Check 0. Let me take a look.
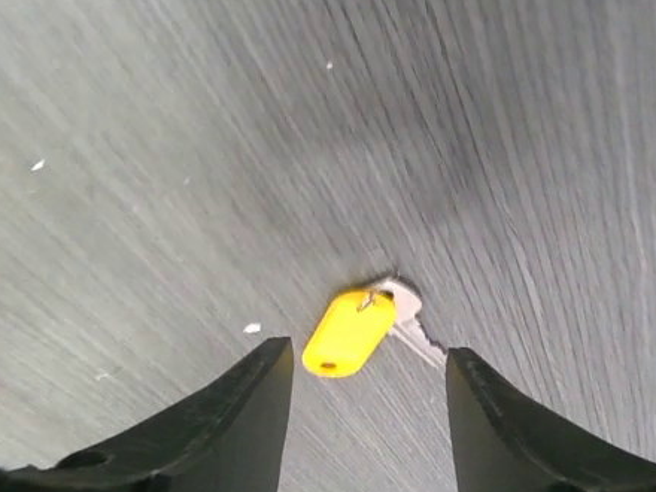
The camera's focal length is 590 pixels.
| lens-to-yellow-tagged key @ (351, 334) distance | 193 mm |
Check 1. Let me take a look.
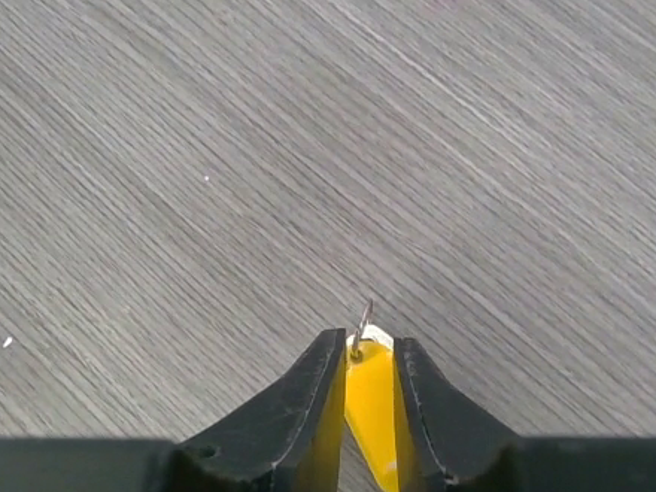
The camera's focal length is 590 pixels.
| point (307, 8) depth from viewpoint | 218 mm |
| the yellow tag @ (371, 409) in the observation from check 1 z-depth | 165 mm |
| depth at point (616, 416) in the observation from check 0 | 243 mm |
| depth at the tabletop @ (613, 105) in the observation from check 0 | 141 mm |
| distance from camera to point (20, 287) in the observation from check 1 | 187 mm |
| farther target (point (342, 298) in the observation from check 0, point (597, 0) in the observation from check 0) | Point (342, 298) in the observation from check 0 |
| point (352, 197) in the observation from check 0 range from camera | 161 mm |
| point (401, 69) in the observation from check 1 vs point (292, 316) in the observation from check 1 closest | Point (292, 316) in the observation from check 1 |
